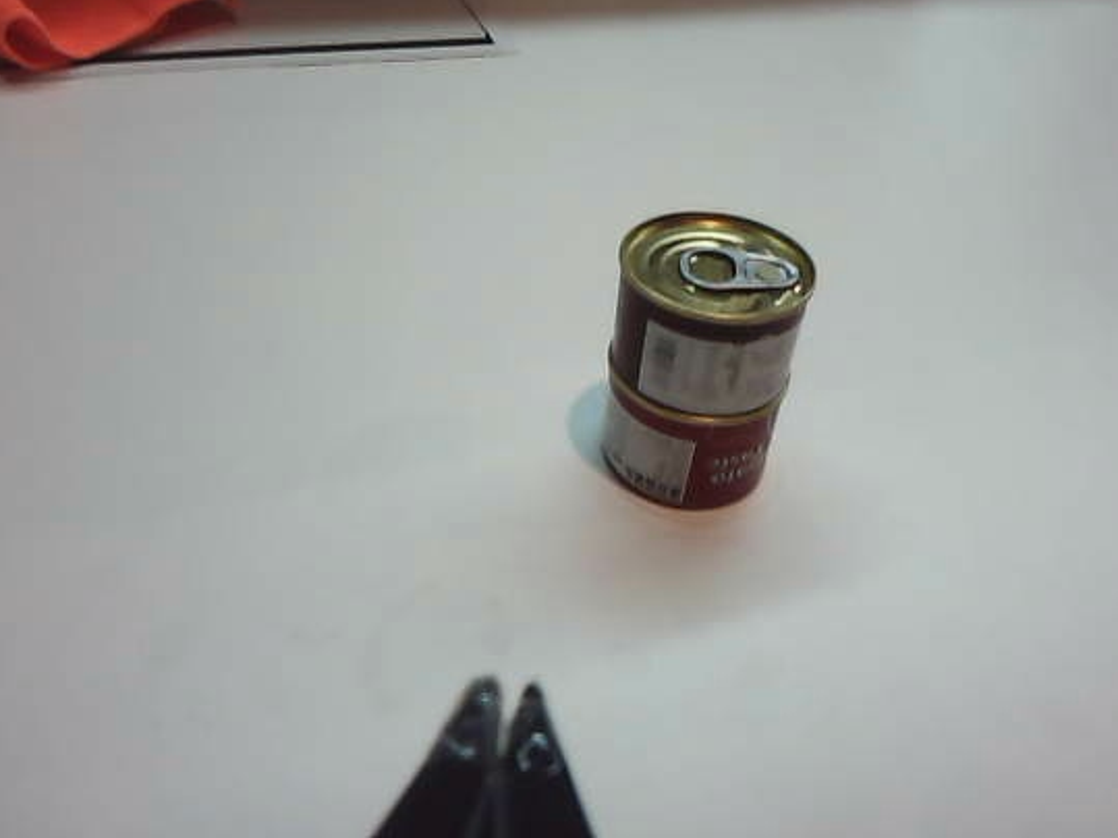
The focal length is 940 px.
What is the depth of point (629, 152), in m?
0.47
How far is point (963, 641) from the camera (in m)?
0.25
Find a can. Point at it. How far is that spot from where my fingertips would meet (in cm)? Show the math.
Where the fingertips would meet: pixel (506, 720), depth ≈ 9.5 cm
Can: pixel (716, 287), depth ≈ 24.9 cm
Ahead = object depth − fingertip depth = 24.9 − 9.5 = 15.4 cm
Right of the fingertips ≈ 4.1 cm
Down from the fingertips ≈ -5.3 cm
Distance = √(ahead² + right² + down²) = √(15.4² + 4.1² + (-5.3)²) = 16.8 cm
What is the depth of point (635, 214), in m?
0.42
